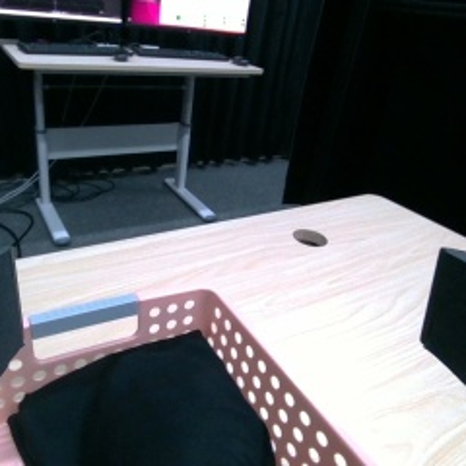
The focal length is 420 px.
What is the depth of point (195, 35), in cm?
215.7
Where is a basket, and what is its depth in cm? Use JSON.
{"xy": [239, 354], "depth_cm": 31.5}
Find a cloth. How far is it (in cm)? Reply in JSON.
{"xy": [148, 412], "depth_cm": 26.8}
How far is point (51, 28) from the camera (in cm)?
181.5
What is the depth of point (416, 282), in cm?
53.3
